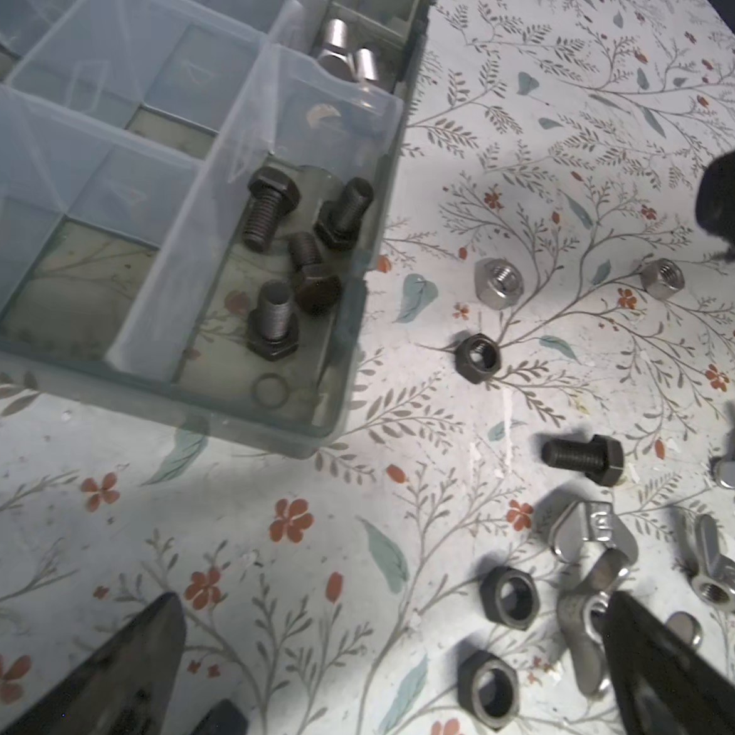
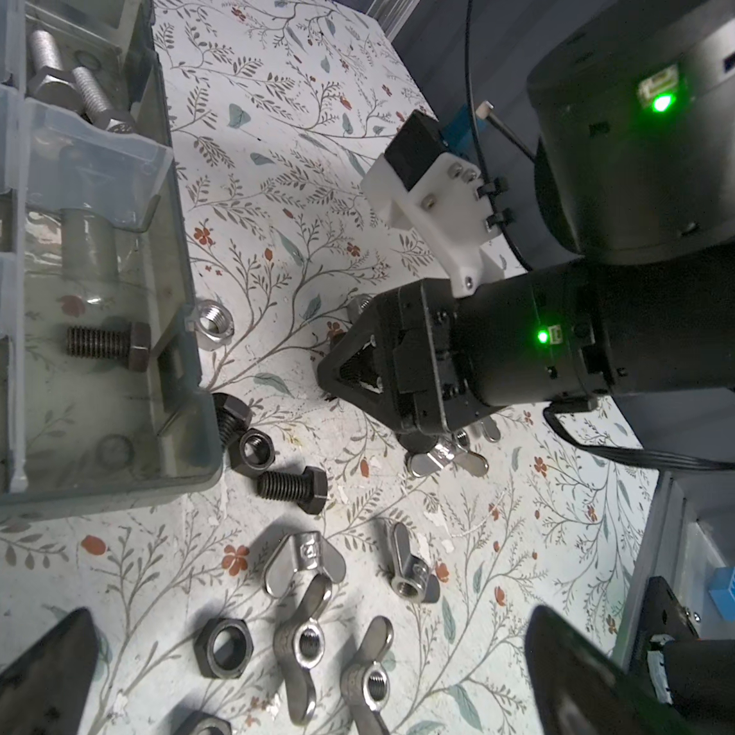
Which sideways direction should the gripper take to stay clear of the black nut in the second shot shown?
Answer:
right
